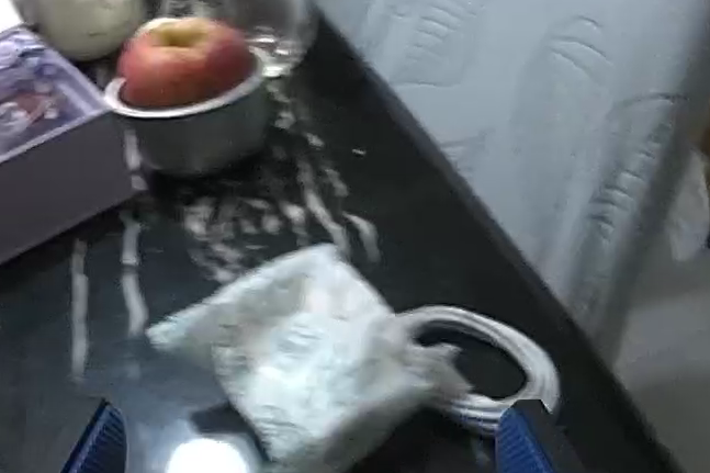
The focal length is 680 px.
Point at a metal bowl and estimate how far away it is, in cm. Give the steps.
Pixel: (200, 138)
Edge pixels: (132, 130), (270, 115)
Size in the image = √((270 - 132)² + (130 - 115)²) = 139 px
Physical size ≈ 8.0 cm
Distance = focal length × physical size / size in the image = 680 × 8.0 / 139 = 39.1 cm
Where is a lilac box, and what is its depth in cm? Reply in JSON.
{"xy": [23, 198], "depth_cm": 34.8}
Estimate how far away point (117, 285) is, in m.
0.33
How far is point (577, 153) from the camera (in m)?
0.41
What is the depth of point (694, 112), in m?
0.34
